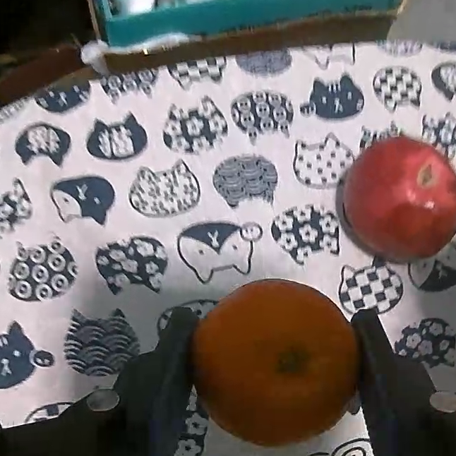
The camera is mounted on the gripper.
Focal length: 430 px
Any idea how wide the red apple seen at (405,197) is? 6.7 cm
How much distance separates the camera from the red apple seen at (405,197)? 21.4 cm
